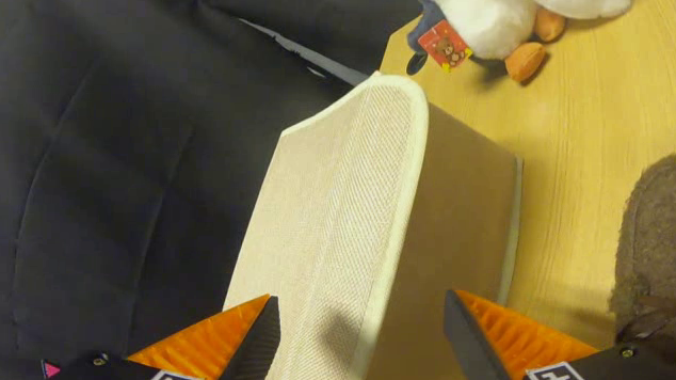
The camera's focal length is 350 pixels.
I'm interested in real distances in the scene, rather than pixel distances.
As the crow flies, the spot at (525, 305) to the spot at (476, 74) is 31.5 cm.
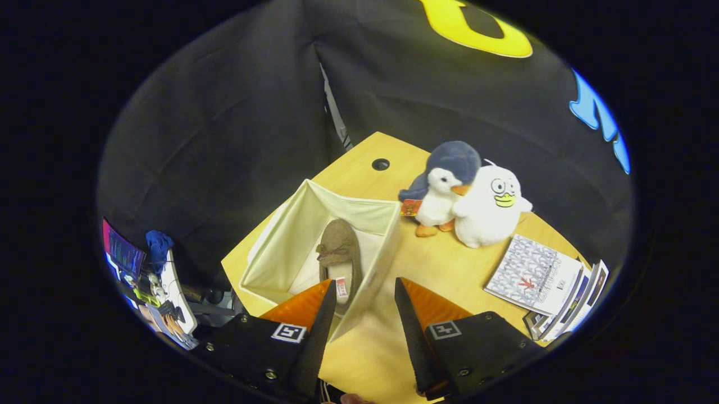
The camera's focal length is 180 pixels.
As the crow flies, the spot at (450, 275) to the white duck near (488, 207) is 18.3 cm.
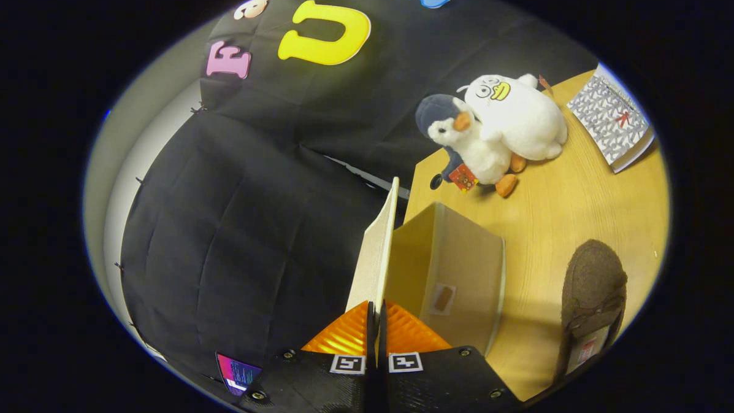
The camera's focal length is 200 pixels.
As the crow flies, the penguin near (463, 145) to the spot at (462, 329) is 30.8 cm.
